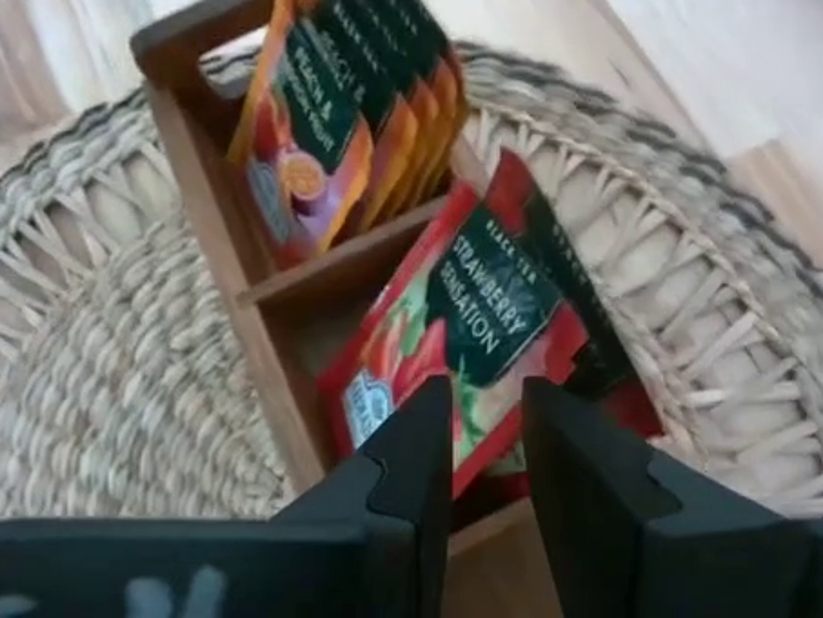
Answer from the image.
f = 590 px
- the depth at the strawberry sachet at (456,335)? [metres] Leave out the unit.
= 0.127
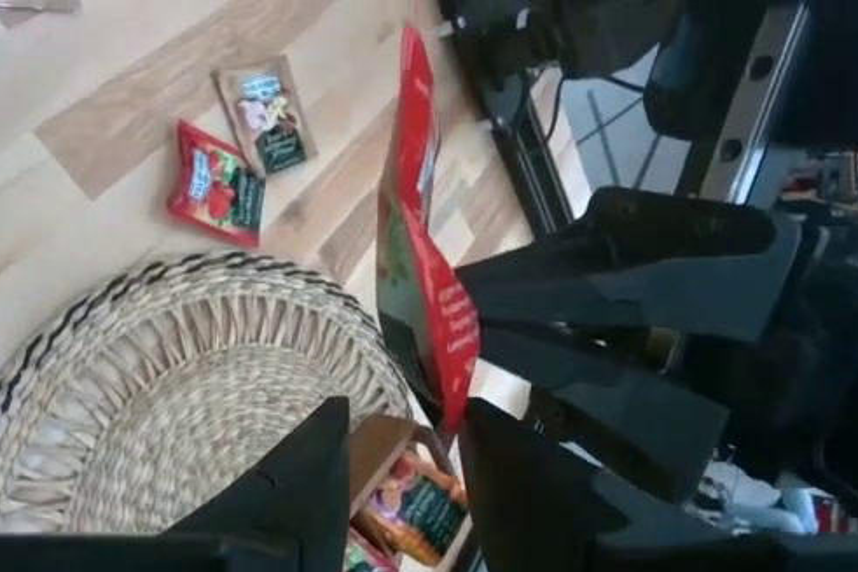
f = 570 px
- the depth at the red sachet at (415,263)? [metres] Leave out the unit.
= 0.095
